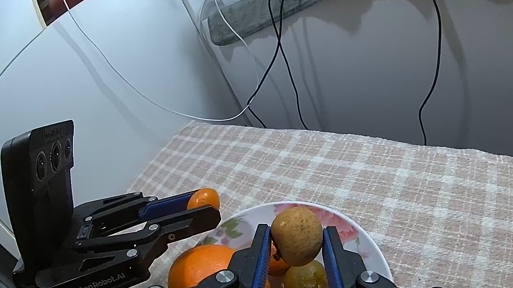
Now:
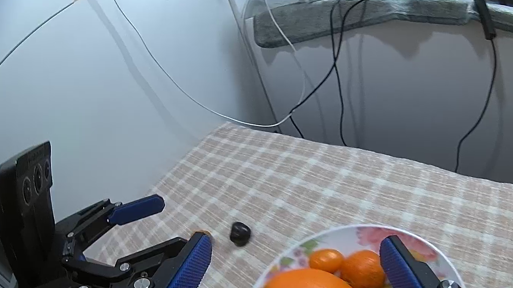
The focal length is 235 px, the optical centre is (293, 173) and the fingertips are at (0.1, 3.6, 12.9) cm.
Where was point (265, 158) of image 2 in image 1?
[217, 149]
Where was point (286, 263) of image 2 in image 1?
[210, 243]
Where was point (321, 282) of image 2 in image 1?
[219, 258]
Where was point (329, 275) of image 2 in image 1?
[229, 251]
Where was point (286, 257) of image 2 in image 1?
[209, 237]
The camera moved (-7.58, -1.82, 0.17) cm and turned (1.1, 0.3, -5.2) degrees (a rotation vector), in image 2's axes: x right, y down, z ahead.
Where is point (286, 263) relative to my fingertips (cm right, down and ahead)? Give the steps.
Match in image 1: (210, 243)
Lens distortion: too large to triangulate
Depth by eye: about 19.3 cm
Right of the camera: about -0.6 cm
Down from the camera: about 7.9 cm
From the fingertips = (right, down, depth) - fingertips = (-0.6, 7.9, 19.3) - (0.1, 3.6, 12.9) = (-0.7, 4.3, 6.4) cm
Would closing now pinch that exact spot? no
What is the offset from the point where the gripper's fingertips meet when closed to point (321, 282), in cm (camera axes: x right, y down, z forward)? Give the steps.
Match in image 1: (219, 258)
Lens distortion: too large to triangulate
Depth by eye: about 14.1 cm
Right of the camera: about 1.8 cm
Down from the camera: about 7.2 cm
From the fingertips = (right, down, depth) - fingertips = (1.8, 7.2, 14.1) - (0.1, 3.6, 12.9) = (1.7, 3.6, 1.2) cm
Would closing now pinch that exact spot? no
